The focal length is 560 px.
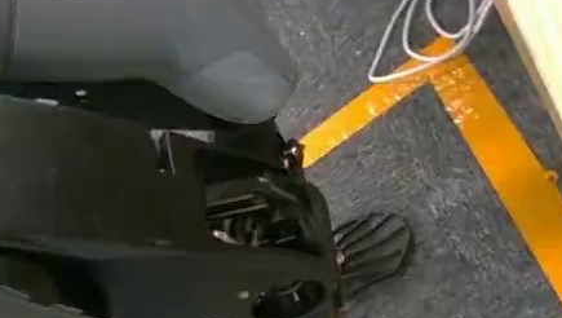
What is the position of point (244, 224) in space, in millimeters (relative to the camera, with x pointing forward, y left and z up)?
(316, 20, -37)

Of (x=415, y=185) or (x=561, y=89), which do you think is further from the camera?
(x=415, y=185)

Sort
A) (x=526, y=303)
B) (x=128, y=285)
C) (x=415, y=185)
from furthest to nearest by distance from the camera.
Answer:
(x=415, y=185), (x=526, y=303), (x=128, y=285)

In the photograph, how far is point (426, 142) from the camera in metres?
0.800

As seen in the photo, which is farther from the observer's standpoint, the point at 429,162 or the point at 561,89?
the point at 429,162

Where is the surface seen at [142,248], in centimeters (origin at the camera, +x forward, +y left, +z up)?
(26.0, 6.4, -4.2)

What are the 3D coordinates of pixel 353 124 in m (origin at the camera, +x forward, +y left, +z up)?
(0.898, -0.116, 0.053)

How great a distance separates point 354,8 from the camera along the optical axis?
3.374 feet

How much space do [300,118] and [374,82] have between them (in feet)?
0.462

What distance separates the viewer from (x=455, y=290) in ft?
2.202

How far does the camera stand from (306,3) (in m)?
1.111

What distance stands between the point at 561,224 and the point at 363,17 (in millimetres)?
521

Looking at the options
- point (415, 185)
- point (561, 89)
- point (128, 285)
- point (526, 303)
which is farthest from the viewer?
point (415, 185)

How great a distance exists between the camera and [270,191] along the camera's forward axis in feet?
1.071

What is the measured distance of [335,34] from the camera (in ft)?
3.358

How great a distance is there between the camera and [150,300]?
28.2cm

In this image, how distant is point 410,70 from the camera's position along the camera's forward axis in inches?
34.87

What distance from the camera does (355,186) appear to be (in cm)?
83.5

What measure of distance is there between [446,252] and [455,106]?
0.222m

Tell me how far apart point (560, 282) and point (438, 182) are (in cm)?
21.1

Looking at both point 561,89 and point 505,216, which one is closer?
point 561,89

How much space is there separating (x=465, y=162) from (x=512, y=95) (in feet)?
0.367

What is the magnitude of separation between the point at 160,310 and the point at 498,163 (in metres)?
0.557
